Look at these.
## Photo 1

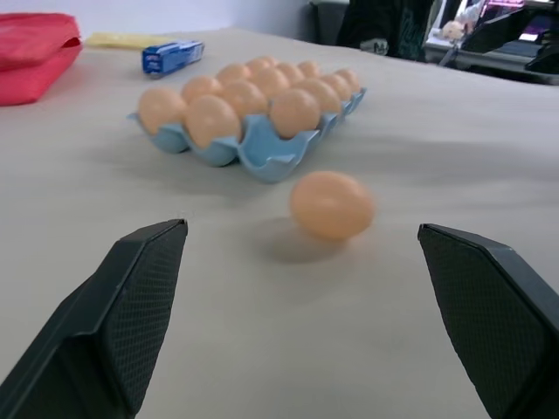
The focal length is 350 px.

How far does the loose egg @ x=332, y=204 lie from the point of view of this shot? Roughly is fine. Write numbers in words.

Nineteen centimetres.

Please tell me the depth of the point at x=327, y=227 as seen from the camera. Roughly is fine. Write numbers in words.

Twenty centimetres.

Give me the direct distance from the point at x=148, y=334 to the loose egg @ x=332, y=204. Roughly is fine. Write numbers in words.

Fourteen centimetres.

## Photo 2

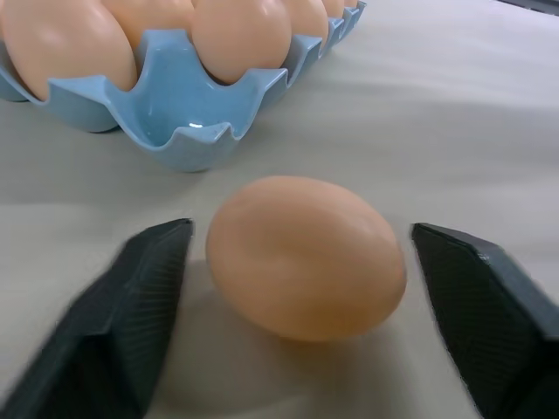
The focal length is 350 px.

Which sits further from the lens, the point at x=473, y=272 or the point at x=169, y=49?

The point at x=169, y=49.

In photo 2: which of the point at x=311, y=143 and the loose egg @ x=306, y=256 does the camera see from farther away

The point at x=311, y=143.

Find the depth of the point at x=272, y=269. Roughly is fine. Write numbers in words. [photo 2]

Eight centimetres.

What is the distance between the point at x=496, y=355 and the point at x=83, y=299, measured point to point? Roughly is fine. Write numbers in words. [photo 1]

Eight centimetres.

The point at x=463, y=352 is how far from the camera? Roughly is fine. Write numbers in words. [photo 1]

Eight centimetres.

